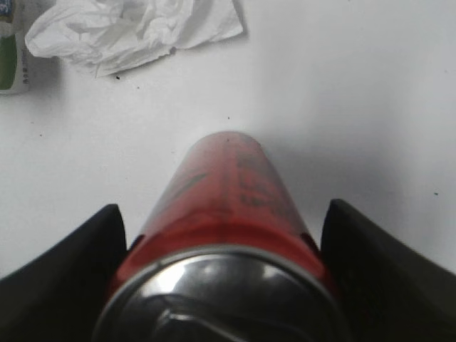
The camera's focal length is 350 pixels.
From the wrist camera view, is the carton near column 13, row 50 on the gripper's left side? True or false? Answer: true
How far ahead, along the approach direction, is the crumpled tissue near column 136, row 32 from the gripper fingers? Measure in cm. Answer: 8.7 cm
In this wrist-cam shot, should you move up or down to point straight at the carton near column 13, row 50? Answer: up
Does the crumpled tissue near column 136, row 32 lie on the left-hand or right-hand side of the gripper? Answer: left
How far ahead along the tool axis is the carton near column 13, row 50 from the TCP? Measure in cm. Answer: 9.5 cm
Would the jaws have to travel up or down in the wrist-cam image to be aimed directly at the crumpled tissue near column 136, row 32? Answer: up
